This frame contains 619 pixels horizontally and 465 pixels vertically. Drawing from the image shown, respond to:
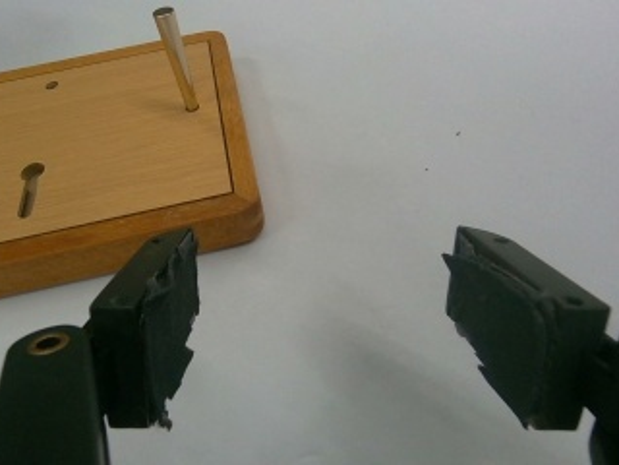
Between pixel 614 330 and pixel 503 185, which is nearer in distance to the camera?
pixel 614 330

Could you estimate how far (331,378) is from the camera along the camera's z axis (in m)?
0.133

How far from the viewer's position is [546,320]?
0.223ft

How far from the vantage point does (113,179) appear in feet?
0.516

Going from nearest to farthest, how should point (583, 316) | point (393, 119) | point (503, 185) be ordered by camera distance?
1. point (583, 316)
2. point (503, 185)
3. point (393, 119)

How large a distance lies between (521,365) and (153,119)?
6.34 inches

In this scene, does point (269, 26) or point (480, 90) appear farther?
point (269, 26)

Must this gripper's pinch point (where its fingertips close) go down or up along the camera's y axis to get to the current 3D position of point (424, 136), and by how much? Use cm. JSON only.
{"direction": "up", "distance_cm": 4.9}

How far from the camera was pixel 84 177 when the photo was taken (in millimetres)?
159

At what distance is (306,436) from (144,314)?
79 mm

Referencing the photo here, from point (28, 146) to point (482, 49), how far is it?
0.224 metres

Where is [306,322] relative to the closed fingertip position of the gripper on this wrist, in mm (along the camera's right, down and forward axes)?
(-4, 24, 31)

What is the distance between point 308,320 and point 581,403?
0.086 metres

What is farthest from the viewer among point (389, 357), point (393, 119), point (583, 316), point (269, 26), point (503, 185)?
point (269, 26)

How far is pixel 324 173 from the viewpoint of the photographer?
181 millimetres

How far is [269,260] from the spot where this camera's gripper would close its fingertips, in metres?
0.049

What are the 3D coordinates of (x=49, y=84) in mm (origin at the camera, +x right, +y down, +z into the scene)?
(-125, -71, 195)

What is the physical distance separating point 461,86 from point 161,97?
0.468 feet

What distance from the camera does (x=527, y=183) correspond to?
173mm

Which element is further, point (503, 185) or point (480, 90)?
point (480, 90)

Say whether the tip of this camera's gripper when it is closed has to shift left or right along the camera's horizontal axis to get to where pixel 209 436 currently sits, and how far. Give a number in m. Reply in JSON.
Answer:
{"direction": "left", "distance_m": 0.033}

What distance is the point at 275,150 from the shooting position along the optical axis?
0.190 metres

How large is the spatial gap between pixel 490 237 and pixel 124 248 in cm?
11.7

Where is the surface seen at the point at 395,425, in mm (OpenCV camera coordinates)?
(25, 56, 124)

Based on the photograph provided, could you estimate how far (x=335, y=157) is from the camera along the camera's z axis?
0.186 meters

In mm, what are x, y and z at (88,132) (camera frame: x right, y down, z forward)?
(-94, -42, 173)

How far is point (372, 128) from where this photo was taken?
0.195m
